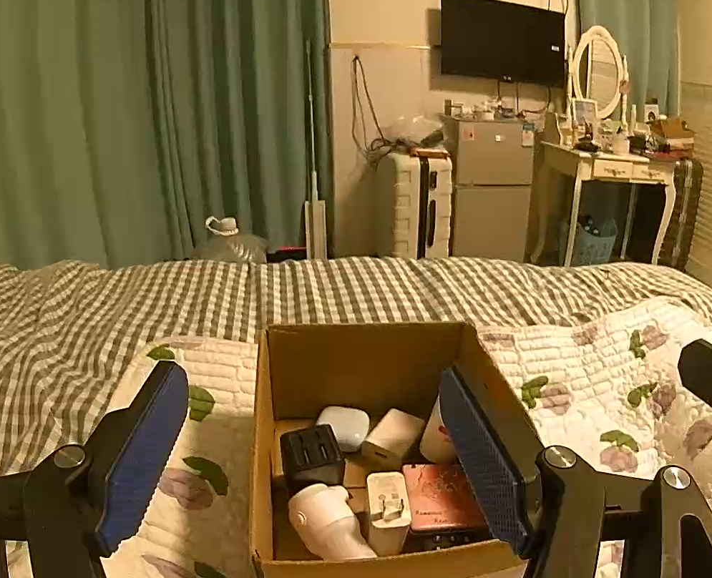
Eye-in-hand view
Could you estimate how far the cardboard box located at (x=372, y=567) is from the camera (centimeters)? roughly 20.1 cm
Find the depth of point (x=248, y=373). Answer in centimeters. roughly 44.9 cm
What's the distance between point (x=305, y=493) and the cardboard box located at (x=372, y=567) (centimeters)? roughly 10.9 cm
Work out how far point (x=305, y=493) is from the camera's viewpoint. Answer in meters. roughly 0.300 m
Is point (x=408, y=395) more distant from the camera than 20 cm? yes
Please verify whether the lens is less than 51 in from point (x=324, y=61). no
